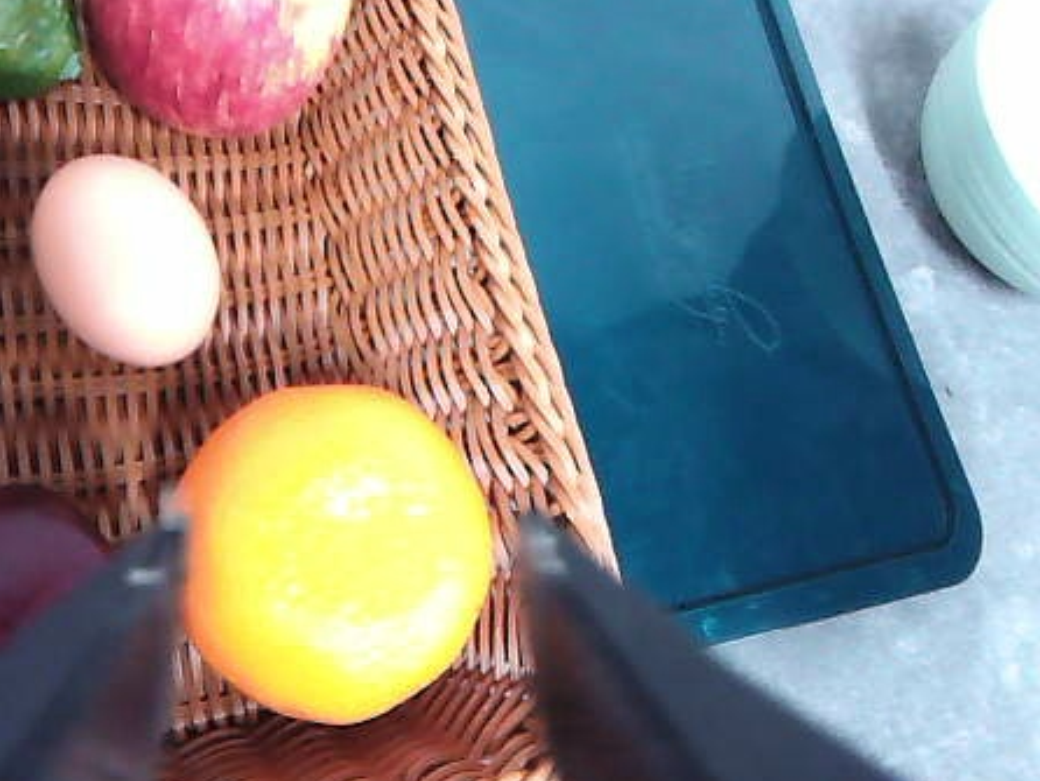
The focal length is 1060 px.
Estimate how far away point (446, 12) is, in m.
0.30
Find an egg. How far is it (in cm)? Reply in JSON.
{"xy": [124, 245], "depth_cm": 26.0}
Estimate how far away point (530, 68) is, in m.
0.39
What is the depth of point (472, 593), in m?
0.24
